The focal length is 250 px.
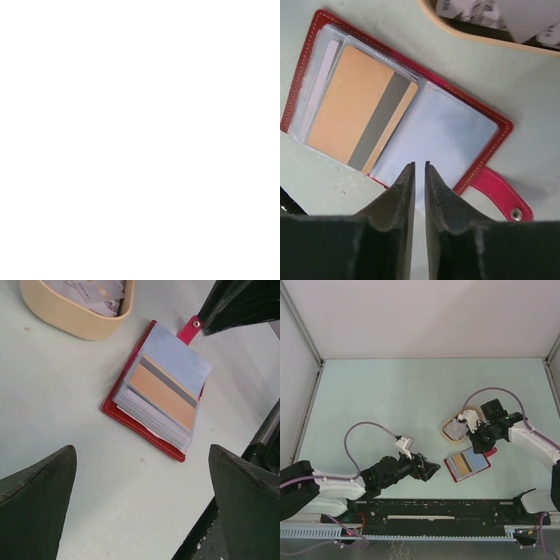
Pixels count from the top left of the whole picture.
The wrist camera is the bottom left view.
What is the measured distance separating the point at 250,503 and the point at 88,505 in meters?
0.14

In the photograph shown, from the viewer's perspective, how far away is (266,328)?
0.54 m

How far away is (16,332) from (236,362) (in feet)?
1.10

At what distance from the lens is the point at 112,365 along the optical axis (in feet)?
0.88

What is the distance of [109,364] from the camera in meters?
0.27

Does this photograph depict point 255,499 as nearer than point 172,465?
Yes

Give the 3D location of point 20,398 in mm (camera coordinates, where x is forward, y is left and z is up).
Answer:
(204, 97, 17)

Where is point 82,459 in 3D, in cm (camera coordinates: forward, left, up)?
(21.4, 4.9, -3.4)

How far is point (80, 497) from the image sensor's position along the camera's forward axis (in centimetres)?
20.2

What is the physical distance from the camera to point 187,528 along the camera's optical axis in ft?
0.81

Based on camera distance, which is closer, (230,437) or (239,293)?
(239,293)

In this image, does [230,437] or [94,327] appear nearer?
[94,327]

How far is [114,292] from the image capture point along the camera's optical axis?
0.884 feet

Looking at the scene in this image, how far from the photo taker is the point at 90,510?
0.20m

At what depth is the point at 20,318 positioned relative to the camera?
0.23m

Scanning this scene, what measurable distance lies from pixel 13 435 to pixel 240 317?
0.748 feet

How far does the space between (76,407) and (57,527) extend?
0.13 m
